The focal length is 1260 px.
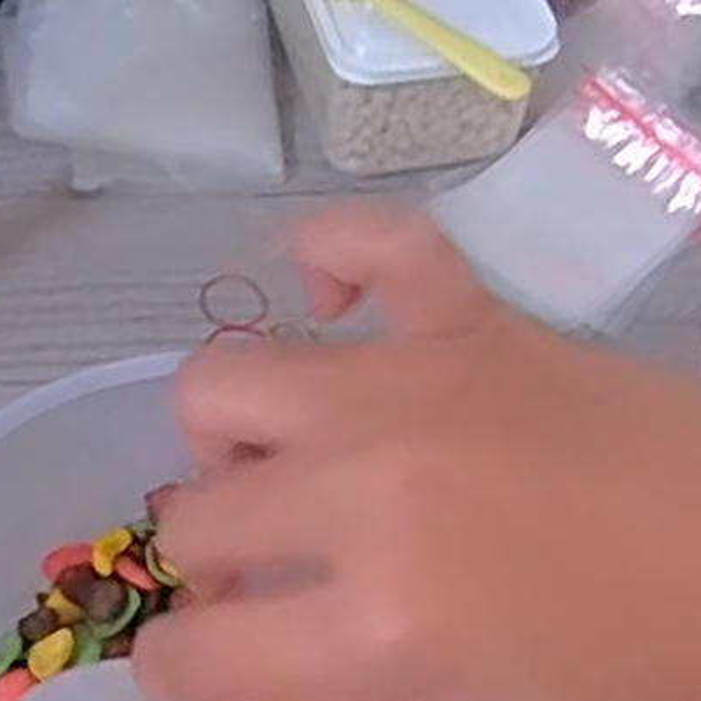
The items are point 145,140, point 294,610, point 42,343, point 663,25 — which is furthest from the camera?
point 663,25

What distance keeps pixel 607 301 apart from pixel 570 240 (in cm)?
4.2

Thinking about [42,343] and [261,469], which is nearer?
[261,469]

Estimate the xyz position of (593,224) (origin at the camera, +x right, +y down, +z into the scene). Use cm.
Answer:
(13.6, -7.1, 70.6)

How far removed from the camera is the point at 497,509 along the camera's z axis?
187mm

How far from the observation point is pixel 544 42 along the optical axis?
2.181 feet

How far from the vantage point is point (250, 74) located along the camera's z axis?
754 millimetres

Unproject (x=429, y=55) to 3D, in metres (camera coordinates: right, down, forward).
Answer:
(0.041, -0.153, 0.648)

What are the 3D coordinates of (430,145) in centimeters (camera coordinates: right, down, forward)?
(4.6, -11.7, 71.7)

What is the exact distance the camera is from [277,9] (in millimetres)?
786

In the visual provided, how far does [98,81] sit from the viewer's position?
2.348 feet

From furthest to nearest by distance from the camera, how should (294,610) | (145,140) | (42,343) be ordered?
(145,140)
(42,343)
(294,610)

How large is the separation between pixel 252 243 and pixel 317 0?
136mm

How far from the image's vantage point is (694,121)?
73.7cm

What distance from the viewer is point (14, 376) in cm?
63.2

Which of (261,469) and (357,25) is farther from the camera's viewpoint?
(357,25)

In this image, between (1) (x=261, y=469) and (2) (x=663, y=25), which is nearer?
(1) (x=261, y=469)

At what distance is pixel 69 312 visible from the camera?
655mm

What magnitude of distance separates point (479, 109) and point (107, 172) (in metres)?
0.211

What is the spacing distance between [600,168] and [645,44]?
0.407 ft

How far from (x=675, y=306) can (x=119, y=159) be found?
0.320 m

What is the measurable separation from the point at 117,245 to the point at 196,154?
75mm

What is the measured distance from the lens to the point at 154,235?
0.686m
